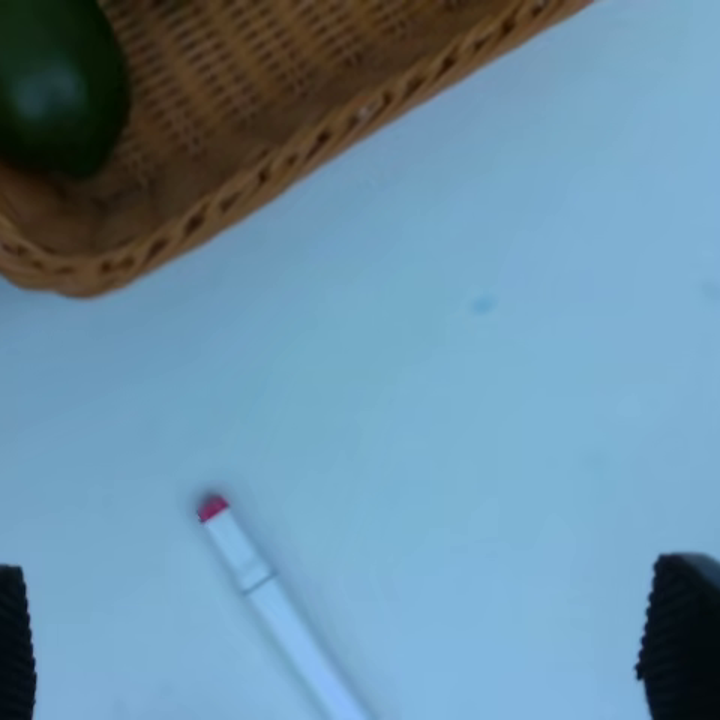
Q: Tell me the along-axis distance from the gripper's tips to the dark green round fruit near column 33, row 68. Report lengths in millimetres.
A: Approximately 202 millimetres
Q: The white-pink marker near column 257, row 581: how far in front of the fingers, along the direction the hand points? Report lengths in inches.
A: Approximately 7.4 inches
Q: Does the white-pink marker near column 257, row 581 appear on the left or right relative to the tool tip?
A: Left
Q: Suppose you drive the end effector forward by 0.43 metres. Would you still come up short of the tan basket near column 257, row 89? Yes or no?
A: No
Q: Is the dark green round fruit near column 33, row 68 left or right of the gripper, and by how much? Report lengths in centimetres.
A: 9.1 centimetres left
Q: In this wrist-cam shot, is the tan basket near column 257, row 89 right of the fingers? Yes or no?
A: No
